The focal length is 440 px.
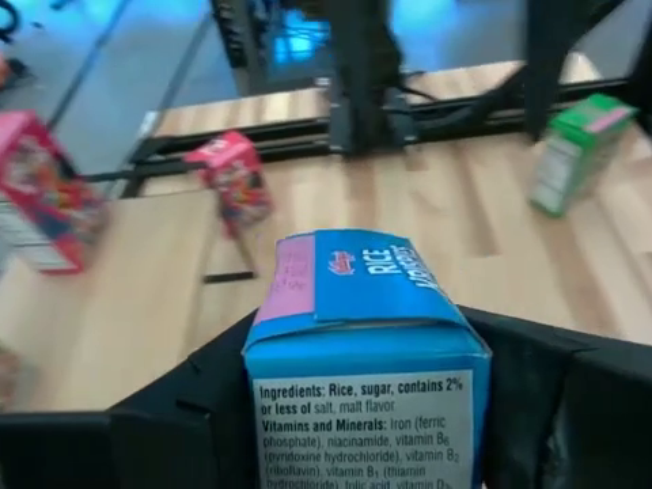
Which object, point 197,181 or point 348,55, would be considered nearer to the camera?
point 348,55

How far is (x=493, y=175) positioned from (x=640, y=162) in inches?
7.36

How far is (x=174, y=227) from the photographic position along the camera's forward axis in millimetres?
400

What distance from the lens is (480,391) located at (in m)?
0.074

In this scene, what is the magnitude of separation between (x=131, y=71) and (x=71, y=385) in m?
3.095

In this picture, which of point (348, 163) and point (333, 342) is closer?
point (333, 342)

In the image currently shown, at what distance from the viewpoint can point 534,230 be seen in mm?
536

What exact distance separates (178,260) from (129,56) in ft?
10.741

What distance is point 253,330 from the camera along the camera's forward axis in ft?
0.254

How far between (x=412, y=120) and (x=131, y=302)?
18.64 inches

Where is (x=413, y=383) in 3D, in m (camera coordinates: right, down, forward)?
(0.014, 0.023, 0.072)

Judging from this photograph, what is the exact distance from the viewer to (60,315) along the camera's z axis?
1.150ft

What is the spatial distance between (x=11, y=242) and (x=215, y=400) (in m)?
0.369

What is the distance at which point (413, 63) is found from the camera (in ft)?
8.143

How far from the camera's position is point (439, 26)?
2745 mm

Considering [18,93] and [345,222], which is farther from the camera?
[18,93]

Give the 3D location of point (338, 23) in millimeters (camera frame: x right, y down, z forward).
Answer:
(15, -257, 513)

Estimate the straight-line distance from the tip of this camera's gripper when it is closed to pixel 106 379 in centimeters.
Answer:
26.9

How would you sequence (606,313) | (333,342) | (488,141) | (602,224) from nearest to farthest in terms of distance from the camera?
(333,342) < (606,313) < (602,224) < (488,141)

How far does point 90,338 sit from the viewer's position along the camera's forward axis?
333 millimetres

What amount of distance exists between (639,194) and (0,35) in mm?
3898

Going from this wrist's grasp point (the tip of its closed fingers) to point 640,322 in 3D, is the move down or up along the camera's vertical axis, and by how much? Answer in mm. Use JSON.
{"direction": "down", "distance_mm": 58}

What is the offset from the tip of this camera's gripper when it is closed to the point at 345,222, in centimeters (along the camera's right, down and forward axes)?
(1.9, -5.0, 47.3)

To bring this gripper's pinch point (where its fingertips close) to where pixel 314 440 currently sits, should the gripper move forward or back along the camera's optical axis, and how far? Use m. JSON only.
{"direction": "back", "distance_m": 0.035}

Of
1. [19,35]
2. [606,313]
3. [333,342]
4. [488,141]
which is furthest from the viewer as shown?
[19,35]

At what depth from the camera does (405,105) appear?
0.663 m

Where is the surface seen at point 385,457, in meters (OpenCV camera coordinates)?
(0.010, 0.037, 0.076)
